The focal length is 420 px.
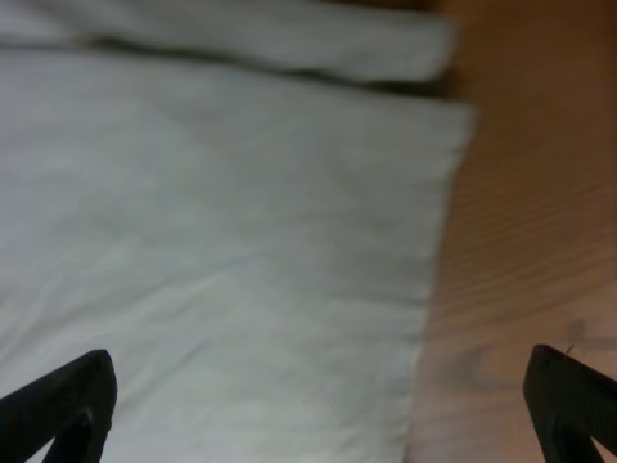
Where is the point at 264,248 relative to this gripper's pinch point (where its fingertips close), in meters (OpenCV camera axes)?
(-0.023, -0.026, 0.109)

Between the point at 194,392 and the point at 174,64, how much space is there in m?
0.174

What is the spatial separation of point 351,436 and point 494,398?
93 mm

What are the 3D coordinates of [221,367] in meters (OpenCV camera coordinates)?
(-0.048, 0.075, 0.233)

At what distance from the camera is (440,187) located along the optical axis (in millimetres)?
198

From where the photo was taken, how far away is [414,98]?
7.07 inches

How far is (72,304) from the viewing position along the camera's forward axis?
0.209 meters

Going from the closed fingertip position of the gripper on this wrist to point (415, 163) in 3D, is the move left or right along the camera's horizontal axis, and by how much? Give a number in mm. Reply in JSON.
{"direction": "right", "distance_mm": 48}

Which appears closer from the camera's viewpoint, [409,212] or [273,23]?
[273,23]

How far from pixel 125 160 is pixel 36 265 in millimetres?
71

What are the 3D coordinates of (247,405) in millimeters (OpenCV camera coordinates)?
(-36, 102, 245)

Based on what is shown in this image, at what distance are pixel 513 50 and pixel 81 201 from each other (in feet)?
0.656

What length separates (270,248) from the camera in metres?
0.205

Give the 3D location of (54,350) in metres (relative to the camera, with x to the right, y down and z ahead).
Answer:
(-0.133, 0.062, 0.220)

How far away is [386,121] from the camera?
0.183 m

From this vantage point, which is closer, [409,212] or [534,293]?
[409,212]

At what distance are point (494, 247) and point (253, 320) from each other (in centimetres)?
13.1

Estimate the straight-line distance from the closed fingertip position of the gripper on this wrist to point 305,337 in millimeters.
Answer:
136

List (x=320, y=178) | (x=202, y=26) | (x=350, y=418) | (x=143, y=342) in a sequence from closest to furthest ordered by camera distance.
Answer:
(x=202, y=26) < (x=320, y=178) < (x=143, y=342) < (x=350, y=418)

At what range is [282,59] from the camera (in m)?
0.169

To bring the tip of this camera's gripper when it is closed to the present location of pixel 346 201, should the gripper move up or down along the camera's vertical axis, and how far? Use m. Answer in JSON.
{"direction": "up", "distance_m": 0.049}

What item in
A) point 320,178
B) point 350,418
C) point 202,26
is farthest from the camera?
point 350,418

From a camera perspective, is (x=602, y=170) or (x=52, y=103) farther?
(x=602, y=170)

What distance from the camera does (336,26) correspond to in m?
0.166

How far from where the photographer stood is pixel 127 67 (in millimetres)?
167

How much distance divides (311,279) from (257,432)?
4.39 inches

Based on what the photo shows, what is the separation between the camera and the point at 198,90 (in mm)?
172
